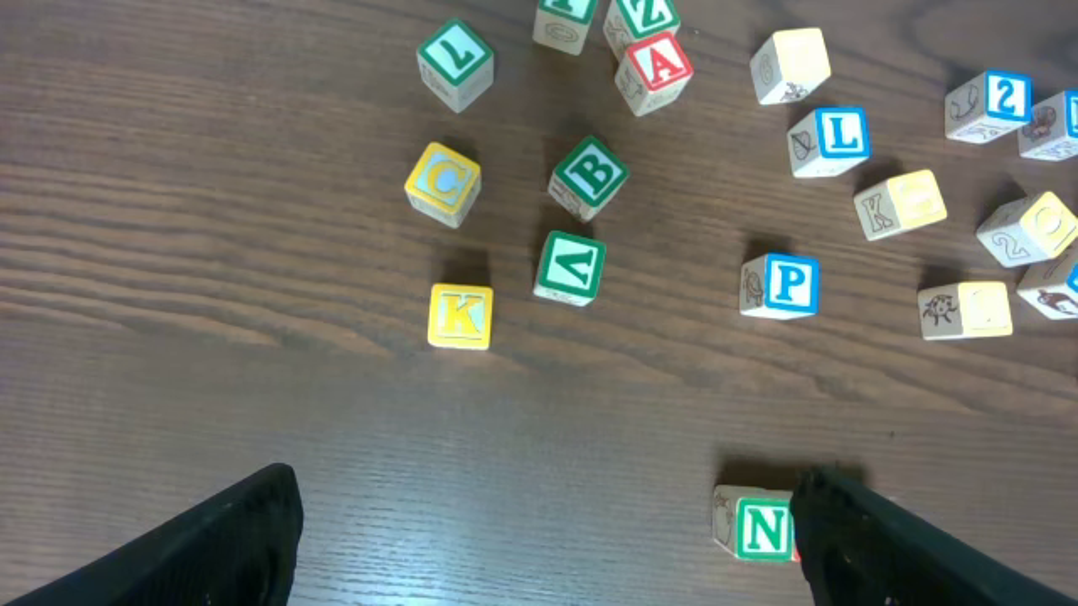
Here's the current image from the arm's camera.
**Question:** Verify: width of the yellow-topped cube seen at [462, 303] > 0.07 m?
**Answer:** No.

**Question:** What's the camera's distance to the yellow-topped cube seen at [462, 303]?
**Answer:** 0.271 m.

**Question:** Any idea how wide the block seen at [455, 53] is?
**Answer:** 0.038 m.

